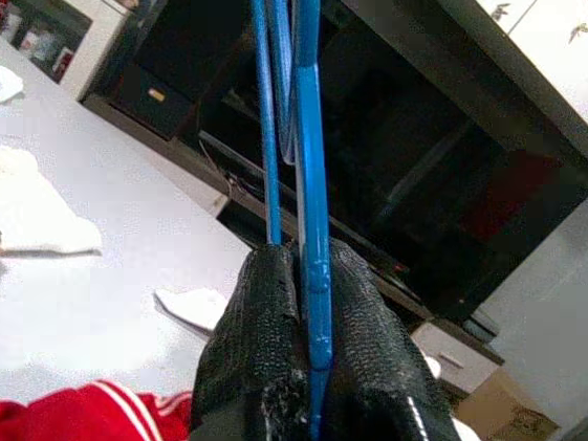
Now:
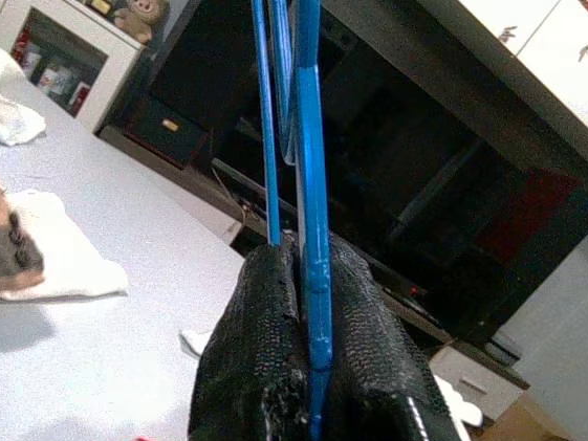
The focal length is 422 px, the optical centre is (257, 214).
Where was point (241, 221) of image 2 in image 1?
[227, 195]
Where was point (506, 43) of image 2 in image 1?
[499, 21]
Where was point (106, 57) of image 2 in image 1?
[91, 22]
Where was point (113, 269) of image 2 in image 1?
[87, 228]
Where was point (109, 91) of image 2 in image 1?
[94, 58]
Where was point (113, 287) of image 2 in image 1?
[86, 246]
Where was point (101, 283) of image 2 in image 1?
[73, 241]
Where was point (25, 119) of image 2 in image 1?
[1, 79]
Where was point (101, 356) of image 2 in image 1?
[69, 310]
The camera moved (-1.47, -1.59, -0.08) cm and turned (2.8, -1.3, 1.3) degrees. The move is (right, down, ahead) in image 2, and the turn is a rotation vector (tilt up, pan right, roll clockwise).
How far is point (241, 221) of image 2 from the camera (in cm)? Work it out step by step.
Same point in image 1: (227, 195)
Lens distortion: small
Without the rotation = (227, 195) rotated by (-2.8, 1.3, -1.3) degrees = (236, 216)
Disparity in x = 236 - 241 = -5 px, too small to triangulate
Estimated depth ~ 142.0 cm
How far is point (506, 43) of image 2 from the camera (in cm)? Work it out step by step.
Same point in image 1: (499, 21)
Lens distortion: small
Without the rotation = (499, 21) rotated by (-2.8, 1.3, -1.3) degrees = (502, 38)
Disparity in y = 38 - 43 = -5 px, too small to triangulate
Estimated depth ~ 143.2 cm
